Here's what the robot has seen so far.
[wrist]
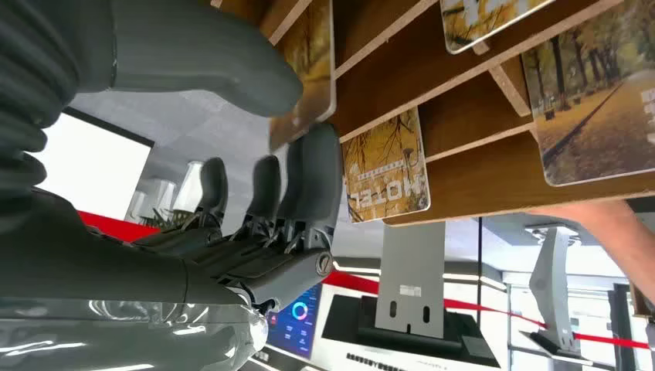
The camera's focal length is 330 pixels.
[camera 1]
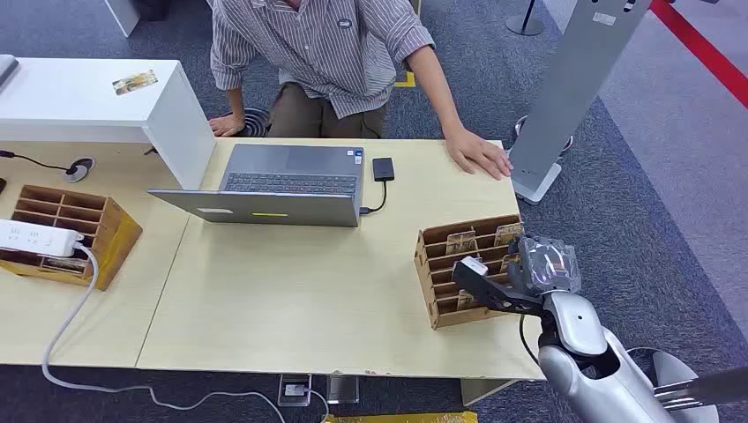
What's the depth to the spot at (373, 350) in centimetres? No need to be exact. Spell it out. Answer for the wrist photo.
Sixty-one centimetres.
